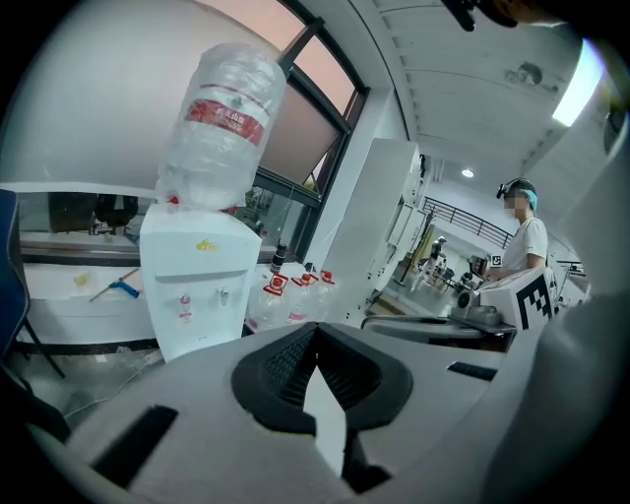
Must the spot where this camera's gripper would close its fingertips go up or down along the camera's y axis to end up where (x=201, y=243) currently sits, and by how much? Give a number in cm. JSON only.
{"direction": "up", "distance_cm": 6.6}

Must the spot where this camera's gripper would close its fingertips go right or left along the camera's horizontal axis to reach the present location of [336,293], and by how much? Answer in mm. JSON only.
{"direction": "right", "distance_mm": 182}

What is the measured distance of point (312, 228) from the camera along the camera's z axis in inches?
60.45

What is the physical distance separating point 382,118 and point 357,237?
4.280ft

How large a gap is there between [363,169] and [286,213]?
0.859m

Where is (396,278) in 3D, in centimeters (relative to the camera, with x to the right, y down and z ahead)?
(172.2, 61.2, 289.2)

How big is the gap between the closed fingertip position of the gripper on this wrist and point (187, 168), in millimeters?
382

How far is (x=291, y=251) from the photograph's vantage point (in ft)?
5.418

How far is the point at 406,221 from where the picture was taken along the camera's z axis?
1.284 m

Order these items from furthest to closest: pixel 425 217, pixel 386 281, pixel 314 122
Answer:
pixel 386 281, pixel 425 217, pixel 314 122

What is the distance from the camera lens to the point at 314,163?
1.327 meters

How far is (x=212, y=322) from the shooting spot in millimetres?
417

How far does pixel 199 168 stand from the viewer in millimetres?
252

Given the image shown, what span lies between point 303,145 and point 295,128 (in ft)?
0.536

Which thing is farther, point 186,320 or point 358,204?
point 358,204

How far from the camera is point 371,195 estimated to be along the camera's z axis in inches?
47.19

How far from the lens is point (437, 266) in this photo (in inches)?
177.97

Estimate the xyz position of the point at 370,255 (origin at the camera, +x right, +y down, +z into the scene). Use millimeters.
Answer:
(463, 52, 1189)

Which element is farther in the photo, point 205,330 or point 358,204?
point 358,204

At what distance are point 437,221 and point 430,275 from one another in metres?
2.892

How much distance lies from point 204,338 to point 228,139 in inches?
24.18

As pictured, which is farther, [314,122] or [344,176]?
[344,176]

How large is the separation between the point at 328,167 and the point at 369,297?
5.601 ft

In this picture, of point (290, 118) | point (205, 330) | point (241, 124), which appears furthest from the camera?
point (290, 118)

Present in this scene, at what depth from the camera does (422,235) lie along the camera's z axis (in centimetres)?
256.7

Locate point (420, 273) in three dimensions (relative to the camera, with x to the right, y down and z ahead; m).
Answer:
(3.818, 0.865, 4.672)

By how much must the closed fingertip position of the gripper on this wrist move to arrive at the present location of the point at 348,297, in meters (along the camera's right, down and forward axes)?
(0.297, 0.380, 1.162)
